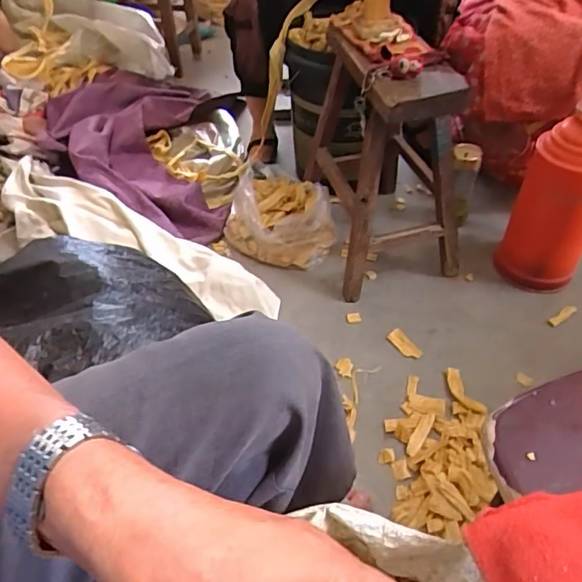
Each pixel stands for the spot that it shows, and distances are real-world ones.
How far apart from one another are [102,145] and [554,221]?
1.110 m

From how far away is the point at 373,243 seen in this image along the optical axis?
1025 millimetres

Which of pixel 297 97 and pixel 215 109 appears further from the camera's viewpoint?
pixel 215 109

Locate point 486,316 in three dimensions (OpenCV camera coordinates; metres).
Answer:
(0.393, 0.050, 1.022)

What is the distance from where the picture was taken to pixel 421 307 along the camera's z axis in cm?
106.4

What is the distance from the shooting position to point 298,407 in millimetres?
376

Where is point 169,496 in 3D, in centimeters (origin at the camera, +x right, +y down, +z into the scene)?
(-4.7, 7.9, 19.6)

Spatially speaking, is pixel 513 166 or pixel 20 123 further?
pixel 20 123

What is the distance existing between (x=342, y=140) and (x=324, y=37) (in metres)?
0.229

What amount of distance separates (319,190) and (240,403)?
90.9 centimetres

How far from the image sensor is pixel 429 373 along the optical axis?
0.942 metres

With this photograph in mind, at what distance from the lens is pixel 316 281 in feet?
3.724

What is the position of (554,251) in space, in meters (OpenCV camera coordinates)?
(0.526, -0.080, 1.015)

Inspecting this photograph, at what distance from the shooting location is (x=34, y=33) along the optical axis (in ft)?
5.999

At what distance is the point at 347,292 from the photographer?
42.45 inches

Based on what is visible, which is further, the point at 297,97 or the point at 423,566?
the point at 297,97

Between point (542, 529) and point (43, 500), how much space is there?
0.294 m

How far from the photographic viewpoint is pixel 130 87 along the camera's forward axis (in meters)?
1.613

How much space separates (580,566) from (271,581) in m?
0.233

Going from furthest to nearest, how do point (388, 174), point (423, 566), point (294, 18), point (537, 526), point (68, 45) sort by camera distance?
point (68, 45) → point (388, 174) → point (294, 18) → point (423, 566) → point (537, 526)

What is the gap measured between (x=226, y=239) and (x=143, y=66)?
841mm

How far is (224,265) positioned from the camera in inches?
42.58

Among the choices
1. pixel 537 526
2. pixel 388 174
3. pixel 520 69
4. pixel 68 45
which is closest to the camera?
pixel 537 526
